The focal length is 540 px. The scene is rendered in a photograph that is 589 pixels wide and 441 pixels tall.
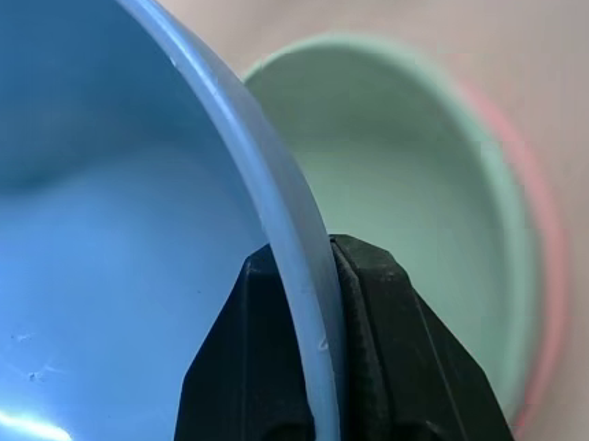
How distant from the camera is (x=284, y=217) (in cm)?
6.3

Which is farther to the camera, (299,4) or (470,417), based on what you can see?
(299,4)

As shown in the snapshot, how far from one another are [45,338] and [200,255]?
0.190ft

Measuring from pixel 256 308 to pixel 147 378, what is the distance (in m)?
0.071

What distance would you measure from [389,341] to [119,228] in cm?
8.2

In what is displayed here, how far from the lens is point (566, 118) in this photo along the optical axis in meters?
0.177

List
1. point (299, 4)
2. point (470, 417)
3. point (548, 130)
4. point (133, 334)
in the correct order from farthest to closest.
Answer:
1. point (299, 4)
2. point (548, 130)
3. point (133, 334)
4. point (470, 417)

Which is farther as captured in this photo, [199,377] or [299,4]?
[299,4]

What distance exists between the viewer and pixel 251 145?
64mm

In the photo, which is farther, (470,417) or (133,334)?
(133,334)

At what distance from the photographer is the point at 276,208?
6.3 cm

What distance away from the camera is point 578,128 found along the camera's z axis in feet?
0.574

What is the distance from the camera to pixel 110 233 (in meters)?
0.131

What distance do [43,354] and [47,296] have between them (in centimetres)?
1.5

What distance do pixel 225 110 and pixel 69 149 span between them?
7.8cm

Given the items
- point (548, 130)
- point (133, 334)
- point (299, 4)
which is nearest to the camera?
point (133, 334)

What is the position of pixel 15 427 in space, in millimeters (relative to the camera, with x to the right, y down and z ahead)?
(-74, 55, 139)

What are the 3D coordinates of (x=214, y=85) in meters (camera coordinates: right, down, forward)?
(-0.009, -0.016, 0.063)

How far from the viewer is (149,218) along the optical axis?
12.2cm

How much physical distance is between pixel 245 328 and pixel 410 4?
0.190 metres

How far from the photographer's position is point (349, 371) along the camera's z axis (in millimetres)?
69

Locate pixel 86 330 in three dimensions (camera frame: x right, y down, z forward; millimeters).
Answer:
(-53, 28, 136)

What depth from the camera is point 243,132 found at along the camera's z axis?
0.209 ft
